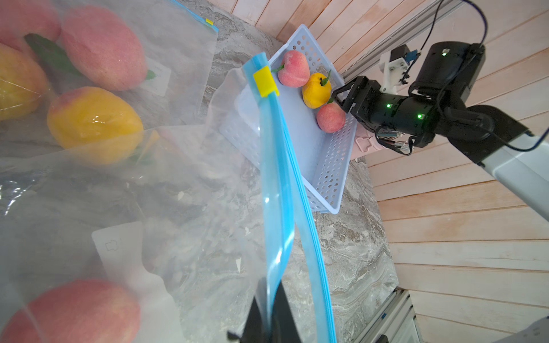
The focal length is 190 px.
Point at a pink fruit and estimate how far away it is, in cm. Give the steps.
Pixel: (103, 48)
Opposite edges: (79, 70), (127, 26)
Span in pixels = √((127 − 79)² + (70 − 26)²) = 65 px
True span ≈ 7.0 cm
Distance = focal length × true span ÷ span in pixels = 190 × 7.0 ÷ 65 = 20.5 cm
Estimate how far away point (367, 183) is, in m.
0.62
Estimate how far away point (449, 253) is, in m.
0.53
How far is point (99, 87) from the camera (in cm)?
21.1
